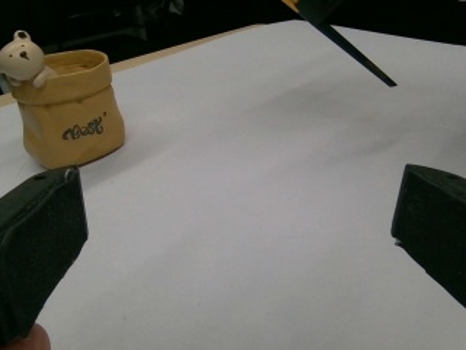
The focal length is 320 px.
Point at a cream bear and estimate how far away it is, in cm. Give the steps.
Pixel: (18, 61)
Edges: (8, 79), (40, 49)
Size in the image = √((40 − 8)² + (79 − 49)²) = 44 px
Physical size ≈ 3.0 cm
Distance = focal length × physical size ÷ size in the image = 320 × 3.0 ÷ 44 = 21.8 cm
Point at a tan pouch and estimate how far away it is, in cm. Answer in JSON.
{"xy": [72, 120], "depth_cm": 24.4}
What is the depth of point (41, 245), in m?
0.070
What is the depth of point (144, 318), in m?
0.162
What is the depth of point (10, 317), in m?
0.061
